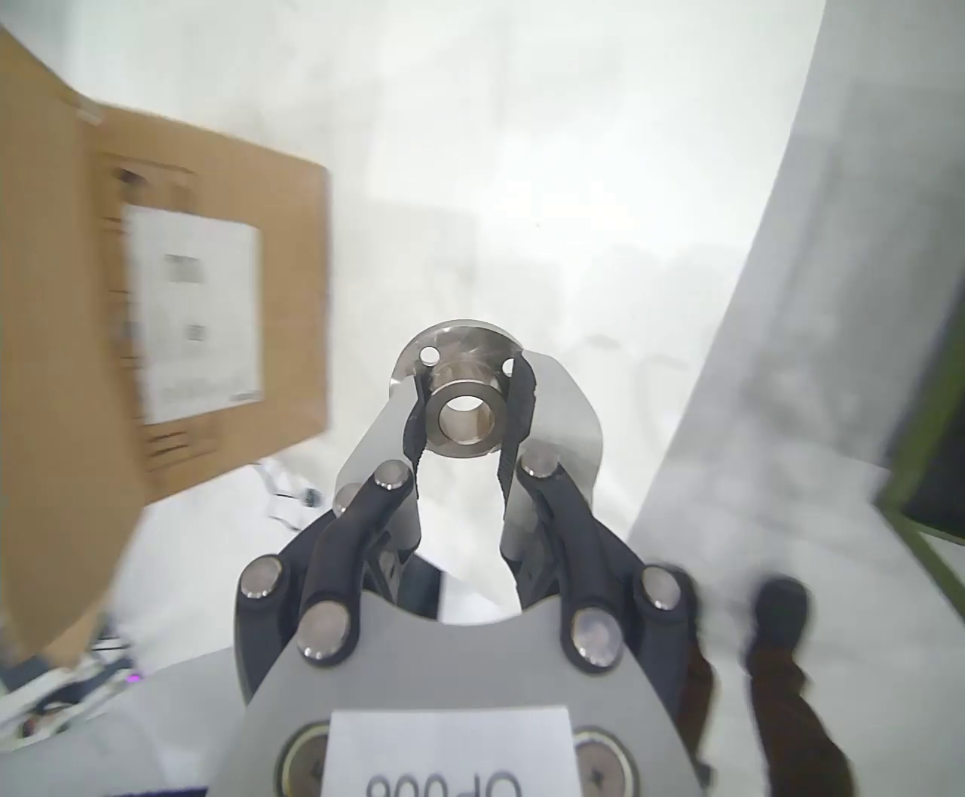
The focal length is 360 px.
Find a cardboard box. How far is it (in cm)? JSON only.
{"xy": [92, 164], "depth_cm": 16.7}
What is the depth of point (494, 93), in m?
0.207
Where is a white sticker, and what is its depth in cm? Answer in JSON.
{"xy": [192, 269], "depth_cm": 22.1}
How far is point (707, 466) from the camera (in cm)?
74.2
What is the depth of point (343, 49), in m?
0.249
